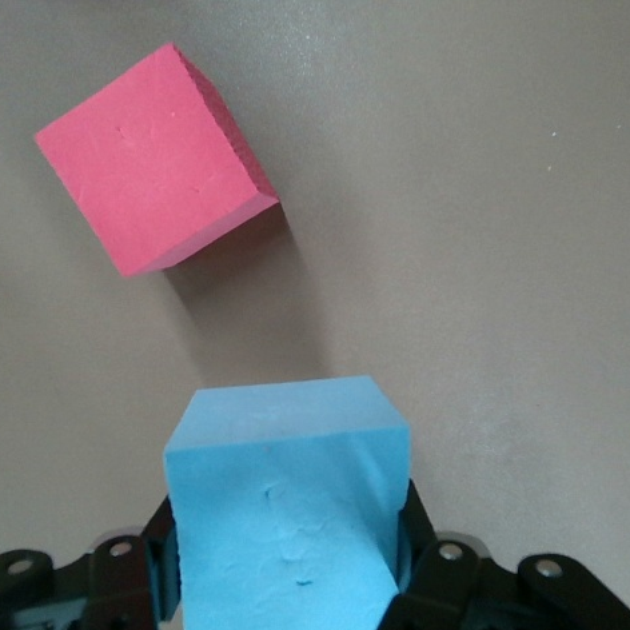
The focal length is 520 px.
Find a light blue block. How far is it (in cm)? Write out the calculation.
Position in the image: (287, 473)
Edges: (172, 507), (401, 507)
Size in pixels = 401 - 172 = 229 px
Physical size ≈ 5.6 cm
Distance = focal length · physical size / size in pixels = 520 · 5.6 / 229 = 12.7 cm
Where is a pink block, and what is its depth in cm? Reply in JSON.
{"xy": [154, 159], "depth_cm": 18.6}
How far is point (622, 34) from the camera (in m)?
0.23
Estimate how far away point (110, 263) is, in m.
0.25
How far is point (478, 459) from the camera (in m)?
0.27
